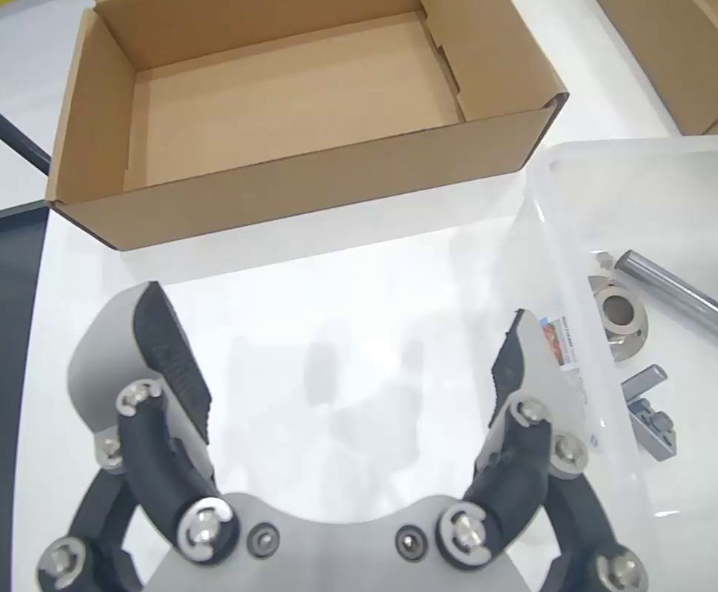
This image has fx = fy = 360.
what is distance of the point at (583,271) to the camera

153mm

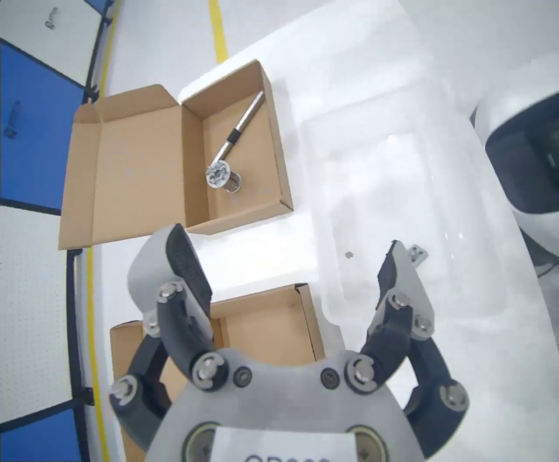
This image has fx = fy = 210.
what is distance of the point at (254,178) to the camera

426mm

